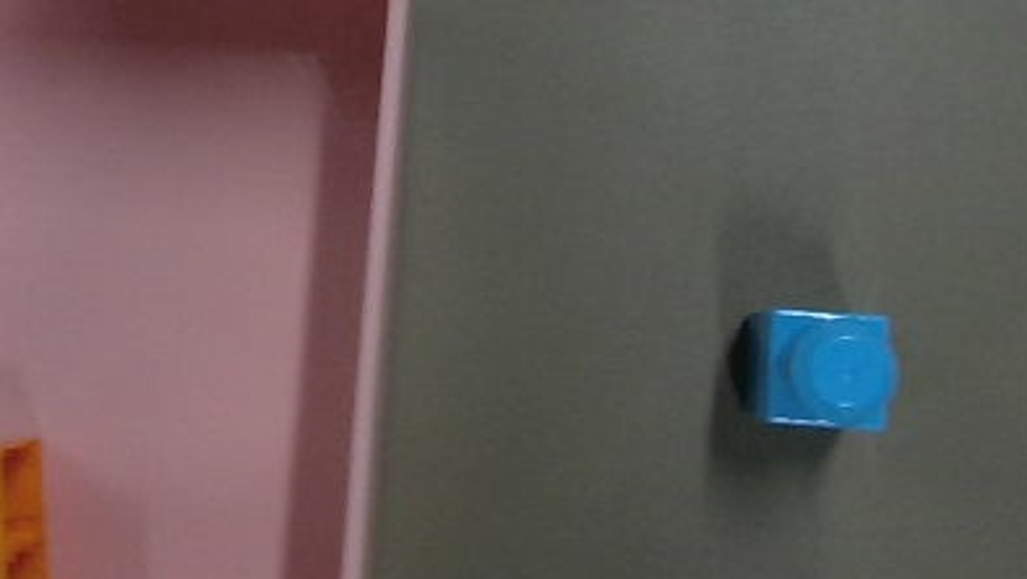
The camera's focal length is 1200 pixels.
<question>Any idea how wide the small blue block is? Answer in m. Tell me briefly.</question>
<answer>I'd estimate 0.029 m.</answer>
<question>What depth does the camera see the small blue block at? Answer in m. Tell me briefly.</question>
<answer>The depth is 0.311 m.</answer>
